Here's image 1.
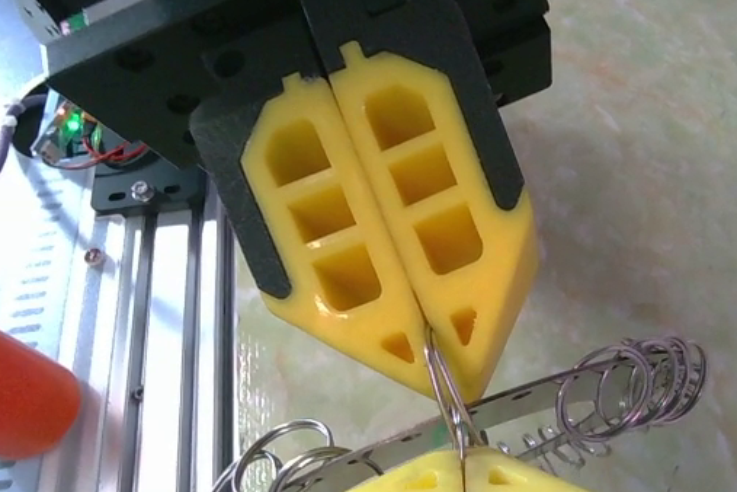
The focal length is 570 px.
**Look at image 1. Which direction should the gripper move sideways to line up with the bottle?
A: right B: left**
B

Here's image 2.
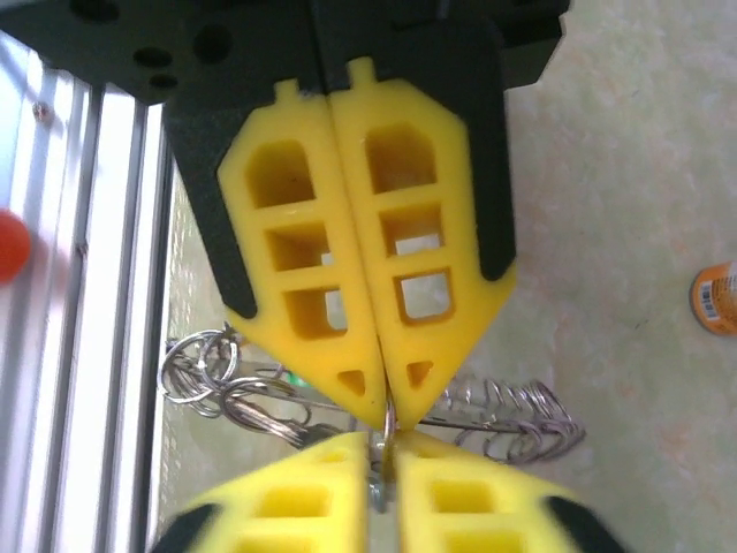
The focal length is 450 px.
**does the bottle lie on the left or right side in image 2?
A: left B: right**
B

